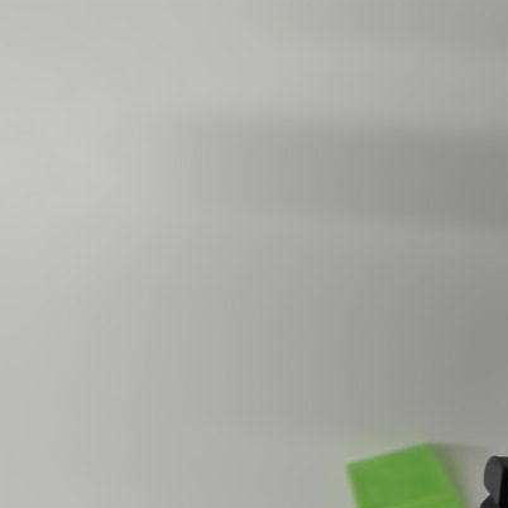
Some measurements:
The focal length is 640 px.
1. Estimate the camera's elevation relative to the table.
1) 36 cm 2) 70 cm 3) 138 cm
1) 36 cm
